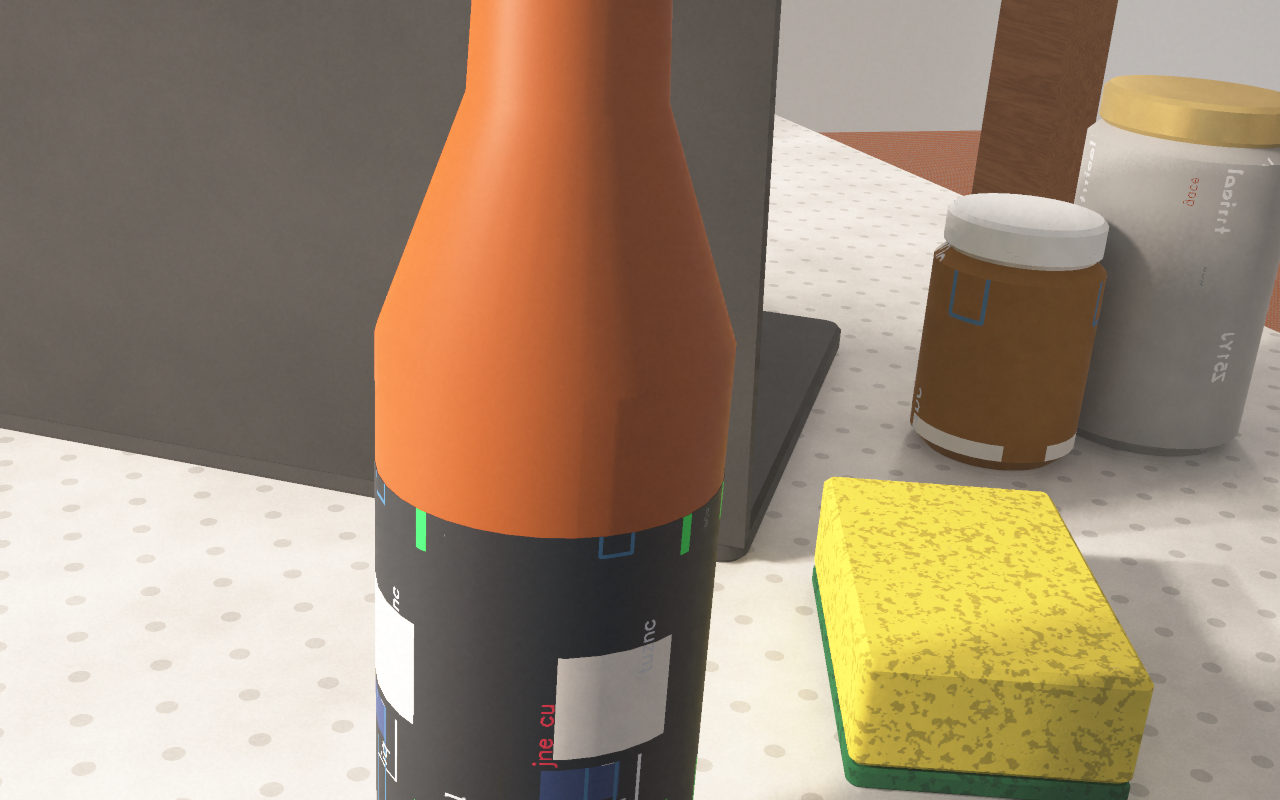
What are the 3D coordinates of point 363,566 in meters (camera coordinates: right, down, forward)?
(-0.086, 0.052, 0.437)

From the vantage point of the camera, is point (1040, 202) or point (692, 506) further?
point (1040, 202)

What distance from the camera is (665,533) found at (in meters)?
0.223

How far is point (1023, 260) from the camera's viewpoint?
1.658 ft

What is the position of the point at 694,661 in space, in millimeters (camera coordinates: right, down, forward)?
(9, 45, 243)

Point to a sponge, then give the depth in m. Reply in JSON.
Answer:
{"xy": [972, 646], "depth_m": 0.346}

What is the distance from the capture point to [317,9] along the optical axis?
38.3cm

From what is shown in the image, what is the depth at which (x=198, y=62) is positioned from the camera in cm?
40.3

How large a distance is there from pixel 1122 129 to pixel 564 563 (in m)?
0.395

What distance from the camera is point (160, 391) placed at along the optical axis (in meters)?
0.481

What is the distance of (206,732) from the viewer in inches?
13.92

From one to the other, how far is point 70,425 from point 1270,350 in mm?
553

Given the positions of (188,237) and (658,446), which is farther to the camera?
(188,237)

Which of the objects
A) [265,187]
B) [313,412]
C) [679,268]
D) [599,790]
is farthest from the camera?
[313,412]

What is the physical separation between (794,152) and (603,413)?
0.896 meters

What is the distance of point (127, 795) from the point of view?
12.96 inches

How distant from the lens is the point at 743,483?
433mm

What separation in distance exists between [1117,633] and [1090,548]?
130mm
